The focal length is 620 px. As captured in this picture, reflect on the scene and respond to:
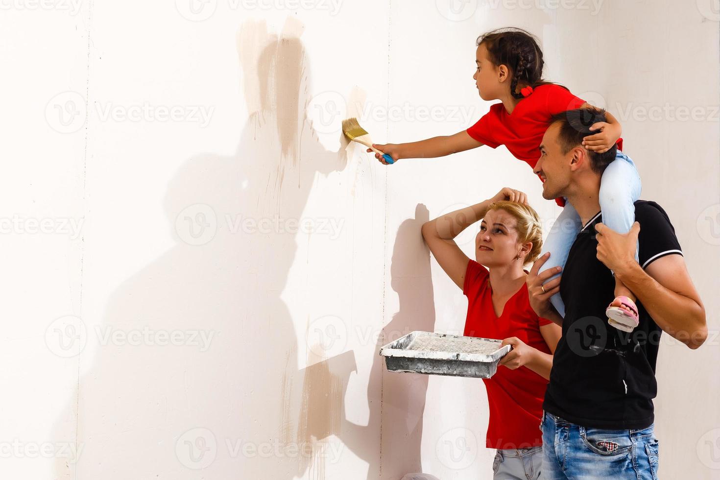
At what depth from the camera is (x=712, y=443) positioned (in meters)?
2.48

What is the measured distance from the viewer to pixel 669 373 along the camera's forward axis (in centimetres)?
264

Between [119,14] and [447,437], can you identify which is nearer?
[119,14]

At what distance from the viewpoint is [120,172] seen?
1559 mm

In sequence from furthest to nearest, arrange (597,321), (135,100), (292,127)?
(292,127) > (135,100) > (597,321)

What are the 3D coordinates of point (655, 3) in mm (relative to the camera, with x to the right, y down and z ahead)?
(1291, -1032, 2713)

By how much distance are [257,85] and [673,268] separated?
1175 millimetres

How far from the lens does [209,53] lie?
169 cm

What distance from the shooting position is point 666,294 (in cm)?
123

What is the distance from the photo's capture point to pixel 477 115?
2.39 m

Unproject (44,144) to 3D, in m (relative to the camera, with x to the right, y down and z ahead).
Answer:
(-0.74, -0.23, 1.47)

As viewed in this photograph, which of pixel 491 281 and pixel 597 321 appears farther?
pixel 491 281

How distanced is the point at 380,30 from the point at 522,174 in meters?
0.86

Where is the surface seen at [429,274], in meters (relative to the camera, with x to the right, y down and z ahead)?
(0.25, 0.13, 2.26)

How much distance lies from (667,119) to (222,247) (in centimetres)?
200

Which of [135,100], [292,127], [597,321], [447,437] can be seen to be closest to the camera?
[597,321]

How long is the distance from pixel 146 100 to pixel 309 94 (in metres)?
0.51

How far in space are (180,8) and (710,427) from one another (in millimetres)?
2466

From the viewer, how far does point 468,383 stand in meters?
2.35

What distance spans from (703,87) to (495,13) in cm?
90

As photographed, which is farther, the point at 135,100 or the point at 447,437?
the point at 447,437

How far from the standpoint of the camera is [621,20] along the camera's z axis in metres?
2.82

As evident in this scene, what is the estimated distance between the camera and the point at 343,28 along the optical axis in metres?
2.00
